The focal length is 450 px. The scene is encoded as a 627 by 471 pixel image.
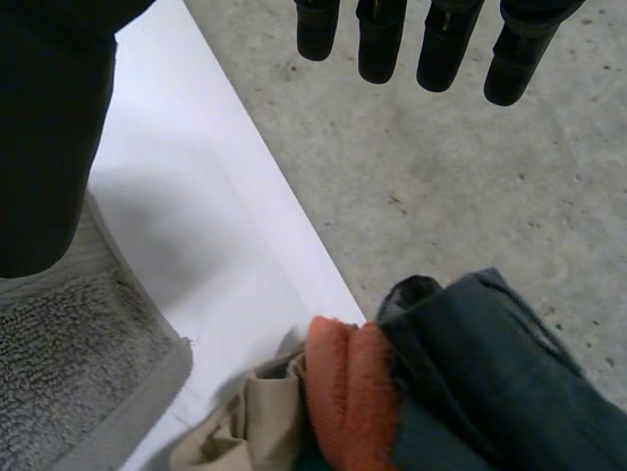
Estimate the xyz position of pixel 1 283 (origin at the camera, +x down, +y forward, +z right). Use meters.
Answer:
(0.018, 0.159, -0.115)

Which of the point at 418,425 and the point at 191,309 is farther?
the point at 191,309

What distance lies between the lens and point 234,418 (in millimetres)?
207

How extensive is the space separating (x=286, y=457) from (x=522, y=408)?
107 mm

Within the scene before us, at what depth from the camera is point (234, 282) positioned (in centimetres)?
31.5

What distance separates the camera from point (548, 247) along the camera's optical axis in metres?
0.536

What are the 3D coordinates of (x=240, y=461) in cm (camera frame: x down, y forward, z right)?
(7.7, 15.1, -2.5)

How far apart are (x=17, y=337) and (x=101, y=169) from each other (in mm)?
113

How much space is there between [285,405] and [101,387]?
8.0 cm

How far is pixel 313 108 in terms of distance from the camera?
0.550 metres

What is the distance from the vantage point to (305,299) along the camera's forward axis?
0.426 metres

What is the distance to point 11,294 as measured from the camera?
161 millimetres

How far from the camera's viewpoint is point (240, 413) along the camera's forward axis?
20.5 cm

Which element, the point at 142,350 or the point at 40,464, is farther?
the point at 142,350

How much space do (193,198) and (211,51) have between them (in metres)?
0.310

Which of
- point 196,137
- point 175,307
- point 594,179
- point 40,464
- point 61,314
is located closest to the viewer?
point 40,464

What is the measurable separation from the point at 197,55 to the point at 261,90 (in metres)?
0.091

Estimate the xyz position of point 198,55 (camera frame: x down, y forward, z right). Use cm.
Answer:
(-20.2, 49.5, -12.8)

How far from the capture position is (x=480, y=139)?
52.2 centimetres

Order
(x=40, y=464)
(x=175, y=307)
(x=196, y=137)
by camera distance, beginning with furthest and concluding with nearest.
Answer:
(x=196, y=137), (x=175, y=307), (x=40, y=464)

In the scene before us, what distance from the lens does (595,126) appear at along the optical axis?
497 mm

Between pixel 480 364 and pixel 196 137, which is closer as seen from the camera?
pixel 480 364

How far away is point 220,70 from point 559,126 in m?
0.398
